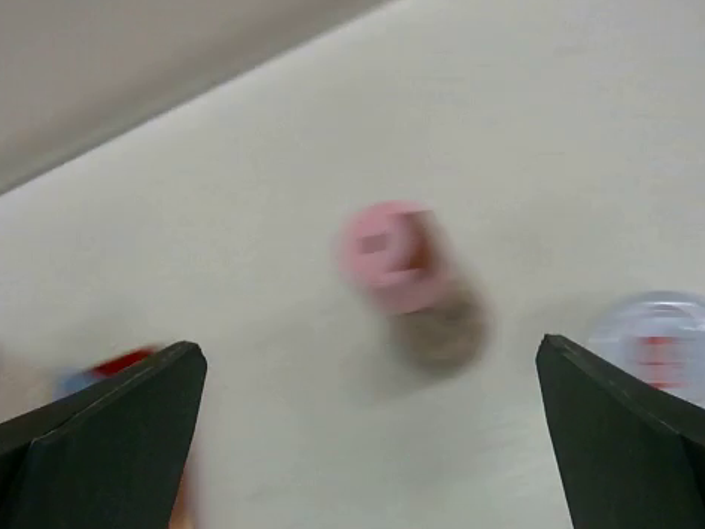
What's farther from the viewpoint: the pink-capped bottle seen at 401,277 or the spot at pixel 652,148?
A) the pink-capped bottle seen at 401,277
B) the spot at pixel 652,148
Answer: B
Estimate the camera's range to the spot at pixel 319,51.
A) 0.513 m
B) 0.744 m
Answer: A
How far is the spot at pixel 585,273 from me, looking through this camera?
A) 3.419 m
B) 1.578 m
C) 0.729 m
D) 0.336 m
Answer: D
